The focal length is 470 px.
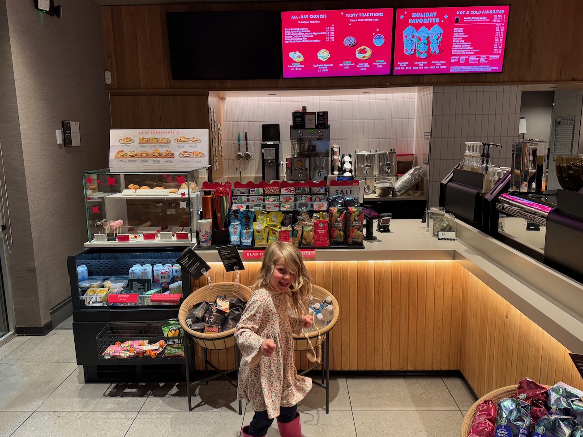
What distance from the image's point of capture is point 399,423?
2.72 m

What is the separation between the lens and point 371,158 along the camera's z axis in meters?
6.19

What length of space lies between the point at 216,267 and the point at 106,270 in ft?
2.59

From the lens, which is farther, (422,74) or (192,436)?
(422,74)

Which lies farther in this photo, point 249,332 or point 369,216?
point 369,216

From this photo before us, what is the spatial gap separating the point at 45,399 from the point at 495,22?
5241 mm

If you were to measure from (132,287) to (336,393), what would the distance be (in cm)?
153

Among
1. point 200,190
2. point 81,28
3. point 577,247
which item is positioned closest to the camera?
point 577,247

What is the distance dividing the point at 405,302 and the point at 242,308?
110 centimetres

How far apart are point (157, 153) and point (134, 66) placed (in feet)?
7.70

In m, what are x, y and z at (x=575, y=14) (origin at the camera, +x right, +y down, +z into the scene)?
(3.00, -2.16, 5.00)

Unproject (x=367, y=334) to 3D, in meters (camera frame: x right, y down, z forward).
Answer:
(0.52, 0.79, 3.18)

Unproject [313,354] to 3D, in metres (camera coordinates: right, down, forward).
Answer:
(0.12, 0.74, 2.53)

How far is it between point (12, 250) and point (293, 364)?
9.46 ft

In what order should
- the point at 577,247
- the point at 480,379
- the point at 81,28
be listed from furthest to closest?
the point at 81,28 → the point at 480,379 → the point at 577,247

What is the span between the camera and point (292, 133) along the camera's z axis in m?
5.56

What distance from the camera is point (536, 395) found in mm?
1638

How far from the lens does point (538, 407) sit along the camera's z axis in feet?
5.19

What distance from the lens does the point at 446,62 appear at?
16.3 feet

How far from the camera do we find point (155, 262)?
322 centimetres

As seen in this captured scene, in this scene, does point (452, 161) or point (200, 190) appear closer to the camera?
point (200, 190)

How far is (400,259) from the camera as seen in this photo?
3056 millimetres

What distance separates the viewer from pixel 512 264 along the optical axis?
2531mm
